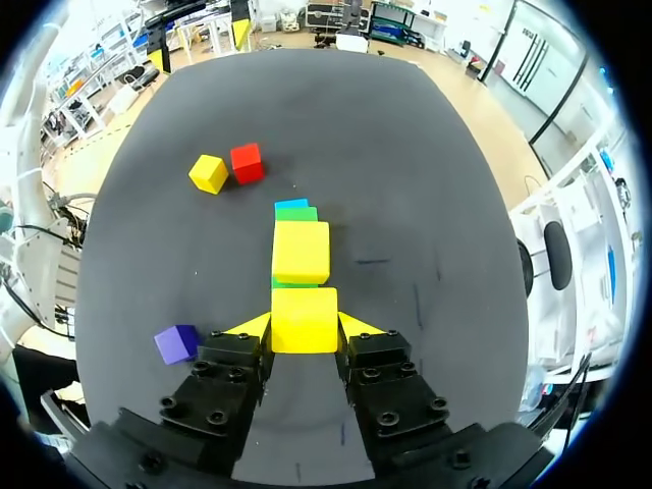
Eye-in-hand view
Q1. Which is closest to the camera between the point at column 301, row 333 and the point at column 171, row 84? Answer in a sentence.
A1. The point at column 301, row 333 is the nearer one.

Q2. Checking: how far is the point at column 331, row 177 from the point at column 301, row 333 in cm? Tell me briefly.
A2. Straight line: 18.2 centimetres.

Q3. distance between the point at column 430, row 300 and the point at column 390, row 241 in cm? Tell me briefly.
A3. Around 7.5 centimetres, point to point.

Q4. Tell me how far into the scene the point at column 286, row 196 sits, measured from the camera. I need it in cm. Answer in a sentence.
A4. Its depth is about 22.6 centimetres.

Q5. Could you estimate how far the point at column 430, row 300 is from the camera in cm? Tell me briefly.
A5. 19.0 centimetres or so.

